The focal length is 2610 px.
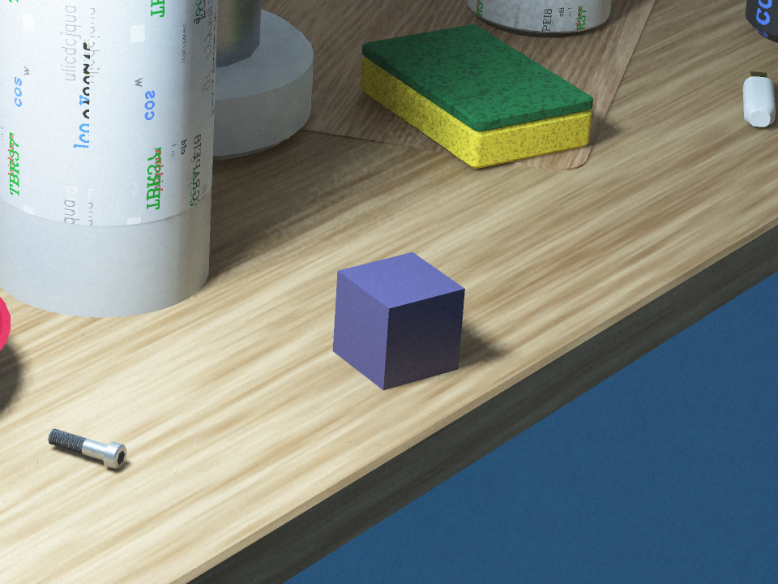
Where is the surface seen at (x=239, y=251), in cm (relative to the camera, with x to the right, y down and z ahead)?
(-6.2, -1.7, 108.3)

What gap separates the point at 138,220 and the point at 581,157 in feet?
0.848

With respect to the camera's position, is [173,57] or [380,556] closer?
[173,57]

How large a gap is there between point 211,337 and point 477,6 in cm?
36.8

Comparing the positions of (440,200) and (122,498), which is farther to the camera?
(440,200)

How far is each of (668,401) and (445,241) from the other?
184.8 centimetres

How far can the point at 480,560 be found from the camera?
8.556 feet

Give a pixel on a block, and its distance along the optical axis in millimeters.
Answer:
(398,320), 975 millimeters

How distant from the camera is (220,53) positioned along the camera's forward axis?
1.162 meters

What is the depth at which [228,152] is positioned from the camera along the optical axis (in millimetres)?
1155

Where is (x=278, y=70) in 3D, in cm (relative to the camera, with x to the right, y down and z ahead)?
(-4.9, -9.9, 116.5)

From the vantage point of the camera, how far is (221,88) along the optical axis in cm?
114.4

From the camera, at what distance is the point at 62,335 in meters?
1.009

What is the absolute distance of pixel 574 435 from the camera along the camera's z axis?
111.90 inches

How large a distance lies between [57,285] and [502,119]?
241mm

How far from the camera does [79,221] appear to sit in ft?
3.295

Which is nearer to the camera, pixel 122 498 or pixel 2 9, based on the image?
pixel 122 498

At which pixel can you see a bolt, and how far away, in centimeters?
(90, 448), 92.3 centimeters

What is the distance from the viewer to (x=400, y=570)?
2.583 m
